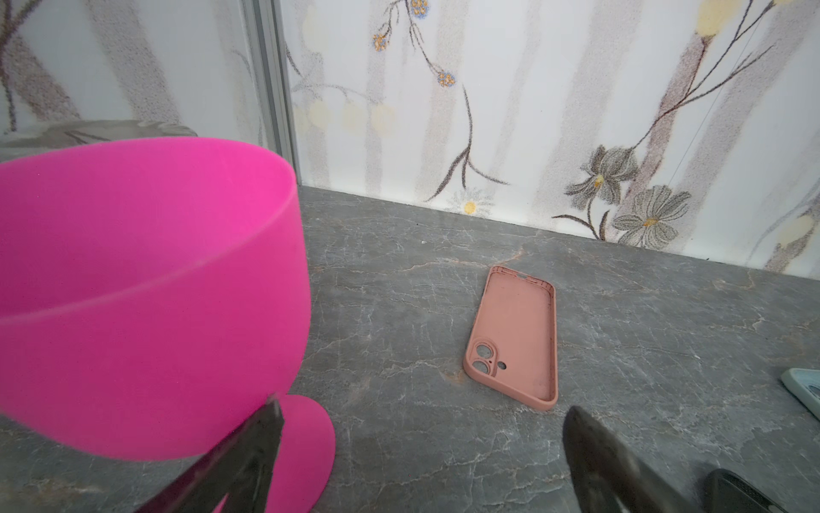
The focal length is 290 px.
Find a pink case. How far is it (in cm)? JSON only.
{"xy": [511, 348], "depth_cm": 25.9}
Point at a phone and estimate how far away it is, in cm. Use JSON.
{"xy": [721, 483], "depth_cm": 19.1}
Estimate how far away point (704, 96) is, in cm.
37.6
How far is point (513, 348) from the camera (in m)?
0.259
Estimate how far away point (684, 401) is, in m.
0.238
